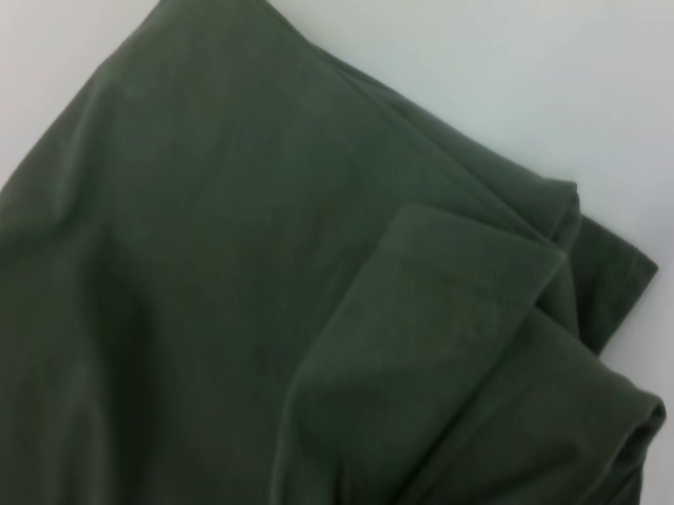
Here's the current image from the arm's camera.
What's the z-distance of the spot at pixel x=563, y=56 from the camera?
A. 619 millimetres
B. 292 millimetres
B
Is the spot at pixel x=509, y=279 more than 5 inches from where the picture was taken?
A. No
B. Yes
B
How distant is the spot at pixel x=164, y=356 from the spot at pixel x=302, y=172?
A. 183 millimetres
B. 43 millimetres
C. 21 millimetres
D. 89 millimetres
D
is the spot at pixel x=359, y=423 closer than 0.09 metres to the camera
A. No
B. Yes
A
